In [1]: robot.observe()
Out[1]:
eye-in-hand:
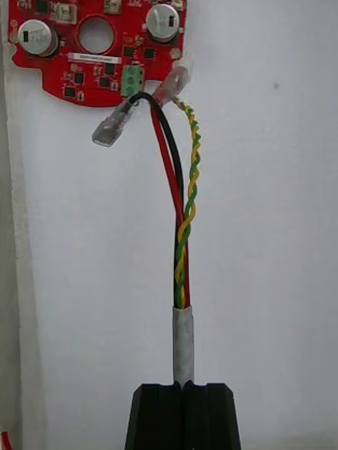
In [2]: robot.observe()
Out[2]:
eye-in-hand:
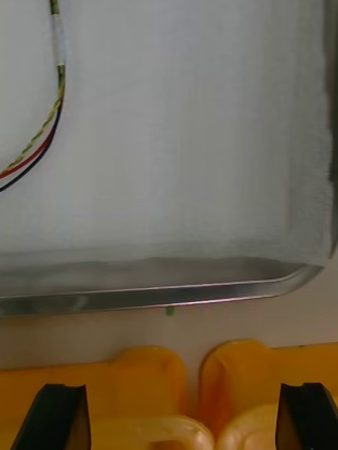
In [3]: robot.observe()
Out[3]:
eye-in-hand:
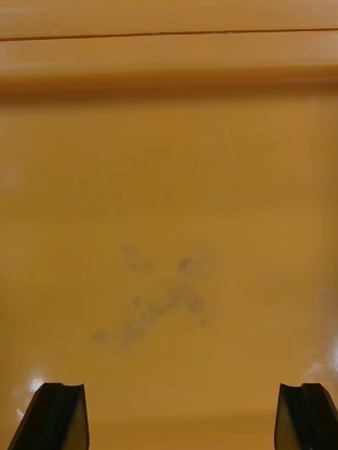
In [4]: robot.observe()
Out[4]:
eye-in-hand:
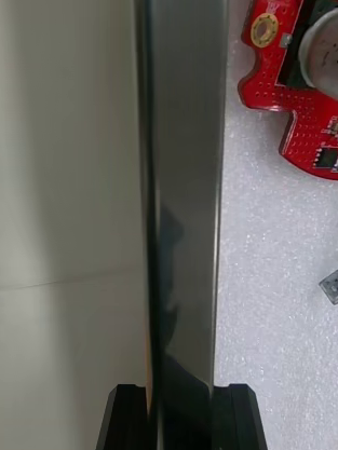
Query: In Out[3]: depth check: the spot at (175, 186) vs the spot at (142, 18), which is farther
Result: The spot at (175, 186) is further.
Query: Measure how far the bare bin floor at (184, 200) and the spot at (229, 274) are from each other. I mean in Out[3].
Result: It comes to 2 in.
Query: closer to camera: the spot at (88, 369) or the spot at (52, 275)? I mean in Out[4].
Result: The spot at (52, 275) is closer to the camera.
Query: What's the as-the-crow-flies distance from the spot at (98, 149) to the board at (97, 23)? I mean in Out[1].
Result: Best guess: 3 in.
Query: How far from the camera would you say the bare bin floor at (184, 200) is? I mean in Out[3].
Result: Roughly 10 in.
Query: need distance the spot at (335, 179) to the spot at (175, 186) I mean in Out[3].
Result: Looks like 4 in.
